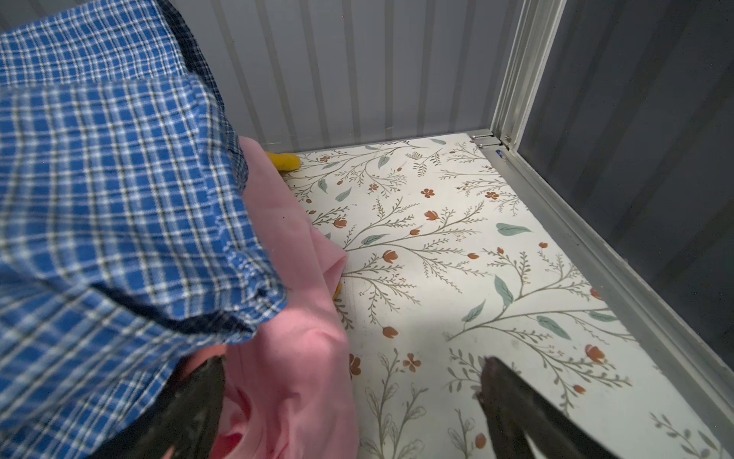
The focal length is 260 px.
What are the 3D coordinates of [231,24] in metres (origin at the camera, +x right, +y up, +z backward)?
(-0.168, 0.255, -0.350)

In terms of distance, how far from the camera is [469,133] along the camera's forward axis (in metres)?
0.452

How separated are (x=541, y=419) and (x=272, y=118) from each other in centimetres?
46.5

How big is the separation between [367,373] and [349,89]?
0.377 m

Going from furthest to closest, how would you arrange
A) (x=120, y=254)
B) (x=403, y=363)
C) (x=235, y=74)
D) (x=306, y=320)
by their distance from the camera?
(x=235, y=74)
(x=403, y=363)
(x=306, y=320)
(x=120, y=254)

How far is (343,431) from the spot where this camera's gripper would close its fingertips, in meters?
0.076

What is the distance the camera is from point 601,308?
20.3 centimetres

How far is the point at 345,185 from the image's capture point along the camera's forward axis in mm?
357

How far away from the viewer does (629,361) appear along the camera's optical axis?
0.580ft

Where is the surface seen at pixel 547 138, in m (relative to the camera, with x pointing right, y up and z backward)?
(0.281, 0.118, -0.375)

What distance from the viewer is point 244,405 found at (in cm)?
12.9

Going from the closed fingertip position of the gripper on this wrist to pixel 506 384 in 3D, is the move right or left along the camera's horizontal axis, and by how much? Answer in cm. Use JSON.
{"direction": "right", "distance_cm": 5.0}

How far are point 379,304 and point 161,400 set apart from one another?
0.587 feet

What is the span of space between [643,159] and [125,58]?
0.407m

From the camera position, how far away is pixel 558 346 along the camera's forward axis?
187 mm

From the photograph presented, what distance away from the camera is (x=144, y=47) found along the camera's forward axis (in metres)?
0.114

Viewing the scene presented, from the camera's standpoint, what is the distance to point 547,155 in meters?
0.378

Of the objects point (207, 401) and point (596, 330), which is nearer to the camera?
point (207, 401)

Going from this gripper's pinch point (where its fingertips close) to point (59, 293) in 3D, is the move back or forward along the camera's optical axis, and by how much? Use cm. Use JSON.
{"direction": "back", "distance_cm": 3.9}

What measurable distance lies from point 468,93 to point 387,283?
34.9 centimetres

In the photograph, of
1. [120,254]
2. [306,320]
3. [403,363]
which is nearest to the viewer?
[120,254]

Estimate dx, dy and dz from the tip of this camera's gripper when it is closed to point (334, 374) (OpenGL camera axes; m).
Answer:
(-0.011, -0.032, -0.056)

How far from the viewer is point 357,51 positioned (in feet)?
1.236

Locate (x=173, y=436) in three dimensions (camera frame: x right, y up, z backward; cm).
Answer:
(-4.5, -4.9, -6.3)

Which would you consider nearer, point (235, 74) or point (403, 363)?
point (403, 363)

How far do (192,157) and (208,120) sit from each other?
0.045 ft

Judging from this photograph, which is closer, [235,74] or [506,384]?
[506,384]
